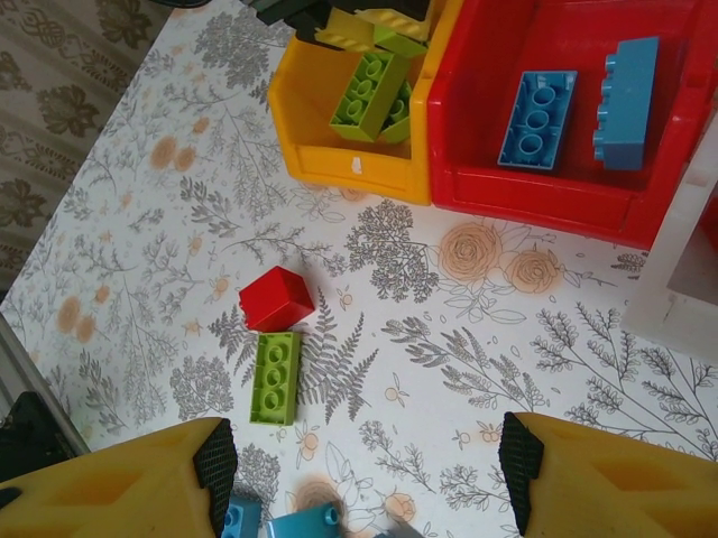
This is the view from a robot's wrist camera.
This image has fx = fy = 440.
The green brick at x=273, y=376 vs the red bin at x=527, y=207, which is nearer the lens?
That's the red bin.
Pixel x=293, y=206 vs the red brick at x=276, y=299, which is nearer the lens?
That's the red brick at x=276, y=299.
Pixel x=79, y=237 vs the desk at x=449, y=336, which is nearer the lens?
That's the desk at x=449, y=336.
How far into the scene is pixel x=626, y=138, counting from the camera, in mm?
Approximately 223 millimetres.
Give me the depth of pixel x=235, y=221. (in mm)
The camera is 390 millimetres from pixel x=235, y=221.
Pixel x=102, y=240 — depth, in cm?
47.9 centimetres, roughly.
